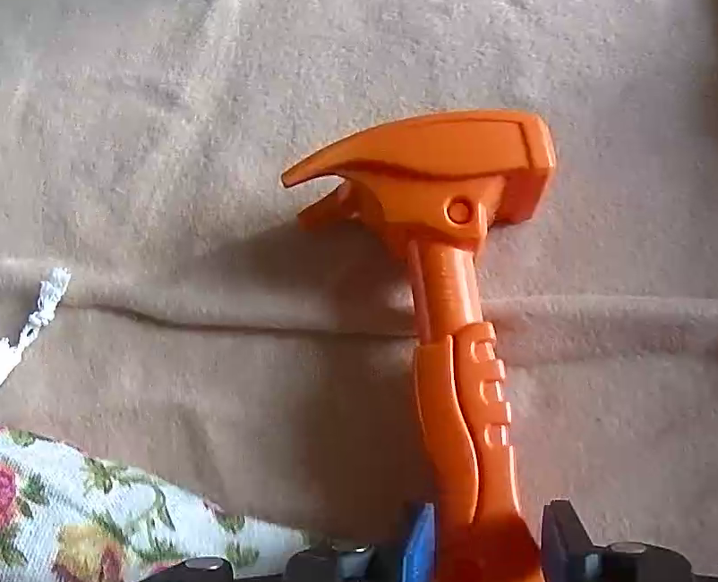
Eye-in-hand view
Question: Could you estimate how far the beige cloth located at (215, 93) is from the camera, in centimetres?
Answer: 23.9 cm

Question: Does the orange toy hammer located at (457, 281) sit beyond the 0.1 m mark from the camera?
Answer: Yes

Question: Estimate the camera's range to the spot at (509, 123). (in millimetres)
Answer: 153 mm

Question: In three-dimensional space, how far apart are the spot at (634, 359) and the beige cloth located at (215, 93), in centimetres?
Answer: 17.5 cm

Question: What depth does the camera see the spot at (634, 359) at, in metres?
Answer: 0.187 m

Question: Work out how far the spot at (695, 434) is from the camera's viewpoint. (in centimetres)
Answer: 17.6 cm

